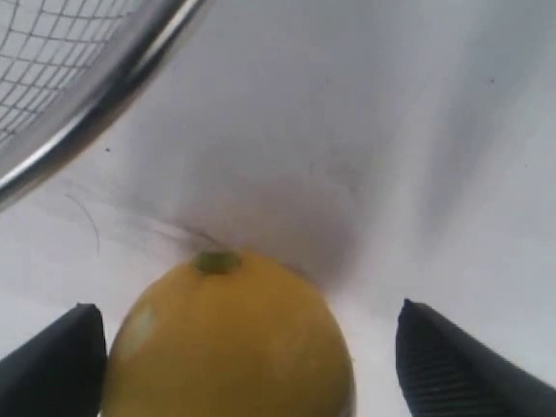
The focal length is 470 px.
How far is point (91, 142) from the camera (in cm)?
6.6
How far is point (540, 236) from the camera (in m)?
0.132
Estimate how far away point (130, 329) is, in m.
0.102
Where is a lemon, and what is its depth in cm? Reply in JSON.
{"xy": [229, 358], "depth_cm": 9.3}
